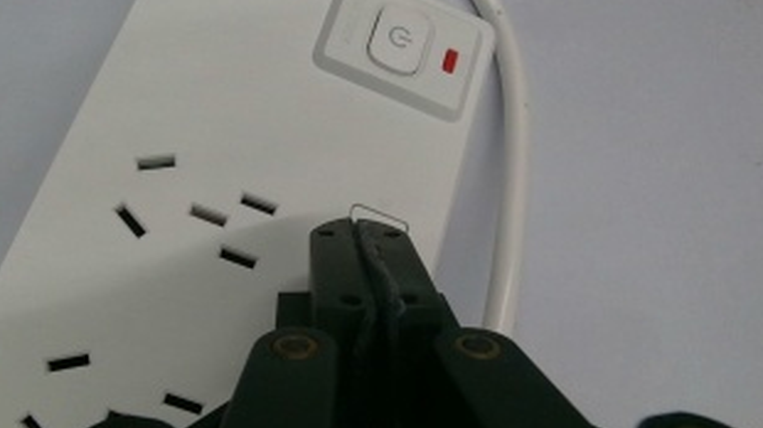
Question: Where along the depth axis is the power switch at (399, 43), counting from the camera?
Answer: 13 centimeters

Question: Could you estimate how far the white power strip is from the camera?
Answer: 12 centimeters

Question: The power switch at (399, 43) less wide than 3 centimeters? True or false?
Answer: True

